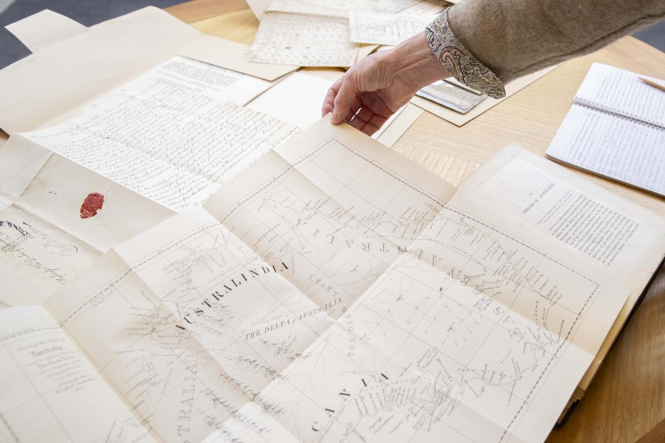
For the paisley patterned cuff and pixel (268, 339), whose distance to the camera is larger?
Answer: That would be the paisley patterned cuff.
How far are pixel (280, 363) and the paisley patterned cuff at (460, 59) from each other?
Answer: roughly 34.0cm
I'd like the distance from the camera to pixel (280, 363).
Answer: Estimated at 48.8cm.
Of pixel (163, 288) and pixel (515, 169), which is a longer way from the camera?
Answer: Pixel (515, 169), by depth.
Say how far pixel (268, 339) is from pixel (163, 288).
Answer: roughly 10.3cm
